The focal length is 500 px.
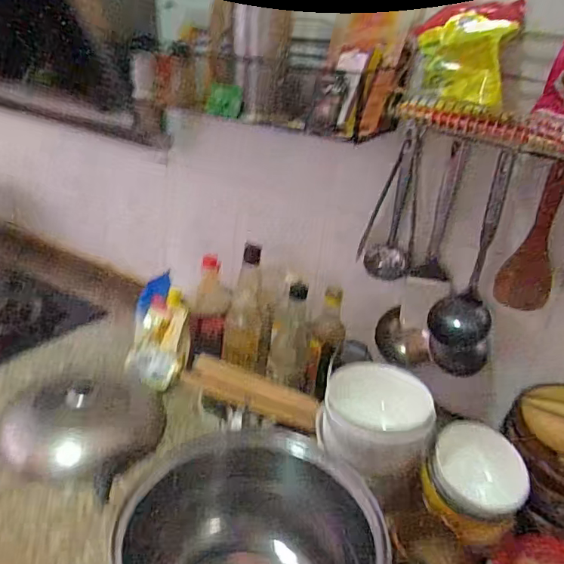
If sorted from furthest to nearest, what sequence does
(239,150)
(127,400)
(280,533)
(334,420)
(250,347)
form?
(239,150) > (250,347) > (127,400) > (334,420) > (280,533)

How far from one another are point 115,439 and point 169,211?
2.075ft

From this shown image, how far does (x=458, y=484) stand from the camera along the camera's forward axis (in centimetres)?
75.5

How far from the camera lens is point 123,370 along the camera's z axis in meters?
1.033

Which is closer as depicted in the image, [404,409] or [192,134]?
[404,409]

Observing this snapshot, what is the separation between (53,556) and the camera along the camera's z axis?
0.656 meters

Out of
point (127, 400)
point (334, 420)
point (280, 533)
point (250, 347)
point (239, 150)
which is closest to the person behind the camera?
point (280, 533)

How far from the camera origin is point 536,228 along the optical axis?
76.4cm

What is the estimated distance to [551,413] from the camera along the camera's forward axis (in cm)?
74.5

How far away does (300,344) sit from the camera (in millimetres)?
955

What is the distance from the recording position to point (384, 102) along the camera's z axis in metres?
0.789

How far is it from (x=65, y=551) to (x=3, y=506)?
12.8 centimetres

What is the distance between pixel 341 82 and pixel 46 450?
2.414ft

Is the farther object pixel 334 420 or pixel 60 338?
pixel 60 338

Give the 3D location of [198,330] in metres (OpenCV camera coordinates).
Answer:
(-0.177, 0.103, 1.075)

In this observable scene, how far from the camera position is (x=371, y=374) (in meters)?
0.797

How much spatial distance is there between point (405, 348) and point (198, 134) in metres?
0.665

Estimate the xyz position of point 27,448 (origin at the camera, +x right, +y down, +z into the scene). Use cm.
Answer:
(-40.4, 26.4, 80.0)

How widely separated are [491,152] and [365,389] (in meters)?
0.422

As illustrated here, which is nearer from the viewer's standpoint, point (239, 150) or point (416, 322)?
point (416, 322)

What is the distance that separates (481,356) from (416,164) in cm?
35.2

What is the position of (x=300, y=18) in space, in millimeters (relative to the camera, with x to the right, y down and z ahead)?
(34, -472, 901)

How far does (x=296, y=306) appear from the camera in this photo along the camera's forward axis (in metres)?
0.962
